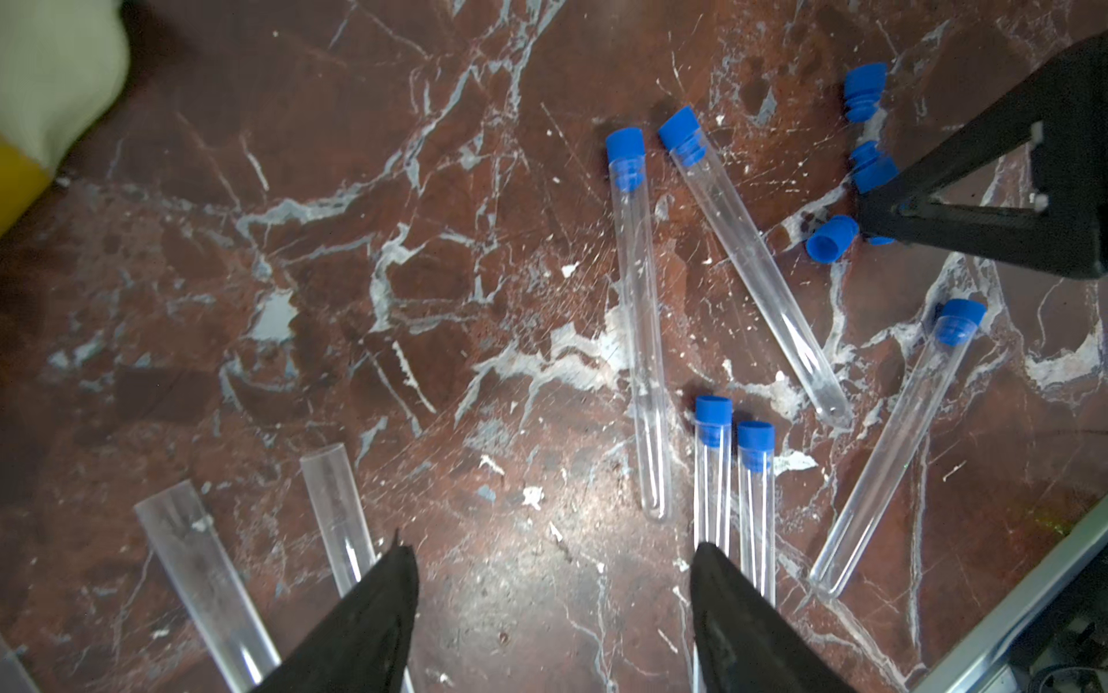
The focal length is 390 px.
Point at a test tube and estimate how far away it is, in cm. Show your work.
Location: (694, 155)
Endpoints: (672, 116), (848, 428)
Span in the image = sqrt((848 - 672)^2 + (428 - 116)^2) = 358 px
Actual span: about 16.3 cm
Distance = focal length * actual span / span in the image = 390 * 16.3 / 358 = 17.8 cm
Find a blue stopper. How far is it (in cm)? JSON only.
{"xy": [833, 237], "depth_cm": 17.9}
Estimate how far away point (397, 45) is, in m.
0.154
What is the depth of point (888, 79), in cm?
19.9
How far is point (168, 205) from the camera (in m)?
0.142
